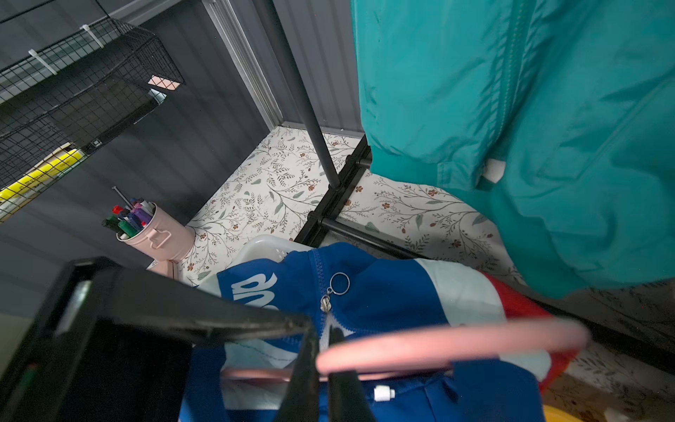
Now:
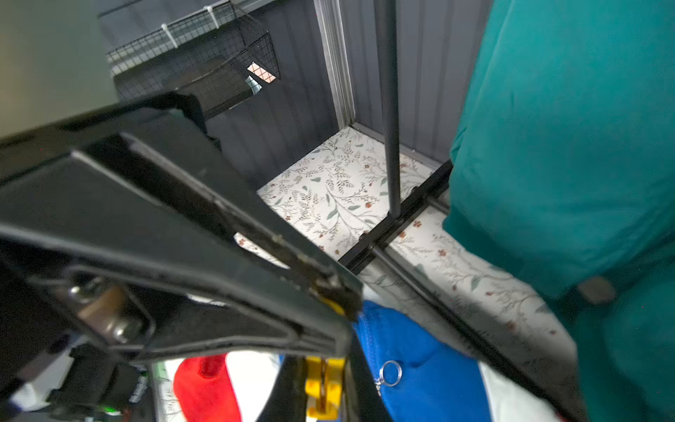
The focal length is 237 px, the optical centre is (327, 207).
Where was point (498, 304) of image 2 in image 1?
[442, 230]
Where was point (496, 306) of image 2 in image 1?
[441, 232]
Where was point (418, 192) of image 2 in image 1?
[351, 160]
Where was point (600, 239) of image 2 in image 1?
[473, 107]
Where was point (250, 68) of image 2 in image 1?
[151, 81]
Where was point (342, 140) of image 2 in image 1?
[274, 139]
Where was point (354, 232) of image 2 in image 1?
[303, 216]
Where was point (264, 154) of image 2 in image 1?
[195, 173]
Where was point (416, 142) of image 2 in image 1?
[342, 122]
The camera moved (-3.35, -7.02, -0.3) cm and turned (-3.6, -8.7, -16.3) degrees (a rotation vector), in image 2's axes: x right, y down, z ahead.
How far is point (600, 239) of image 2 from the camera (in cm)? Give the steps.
Same point in image 1: (473, 107)
Lens distortion: small, but non-square pixels can throw off triangulation
Depth by eye ≈ 17.6 cm
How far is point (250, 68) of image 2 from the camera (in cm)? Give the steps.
Same point in image 1: (151, 81)
Lens distortion: small, but non-square pixels can throw off triangulation
Depth by eye ≈ 49.3 cm
